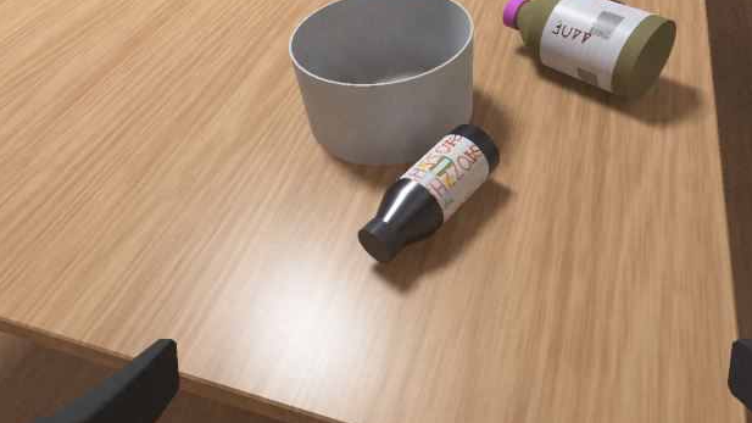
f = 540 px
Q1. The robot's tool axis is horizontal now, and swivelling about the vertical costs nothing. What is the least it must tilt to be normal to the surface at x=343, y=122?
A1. 1 deg.

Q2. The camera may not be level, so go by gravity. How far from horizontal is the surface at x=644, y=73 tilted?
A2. 90 deg.

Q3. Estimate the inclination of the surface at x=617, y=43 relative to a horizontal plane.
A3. 50 deg.

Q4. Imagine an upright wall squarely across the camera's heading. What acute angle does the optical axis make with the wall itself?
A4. 43 deg.

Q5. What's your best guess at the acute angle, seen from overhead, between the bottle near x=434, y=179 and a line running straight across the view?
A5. 49 deg.

